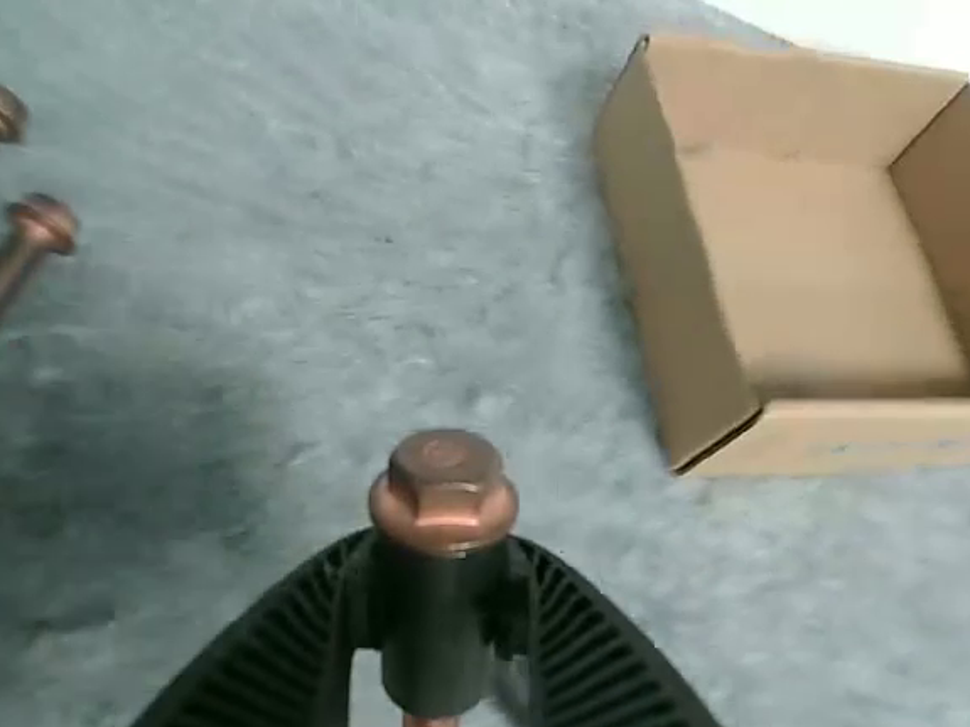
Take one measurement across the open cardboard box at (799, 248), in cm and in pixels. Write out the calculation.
Physical span ~ 16.3 cm
Edge pixels: (799, 51), (799, 474)
Span in the image = 474 - 51 = 423 px
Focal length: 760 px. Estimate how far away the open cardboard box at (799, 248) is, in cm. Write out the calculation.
Depth = focal length * physical span / span in the image = 760 * 16.3 / 423 = 29.3 cm
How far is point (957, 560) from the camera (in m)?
0.274
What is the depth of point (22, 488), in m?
0.201
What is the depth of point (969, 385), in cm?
30.9
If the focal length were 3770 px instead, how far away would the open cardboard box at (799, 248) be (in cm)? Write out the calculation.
Depth = focal length * physical span / span in the image = 3770 * 16.3 / 423 = 145.3 cm
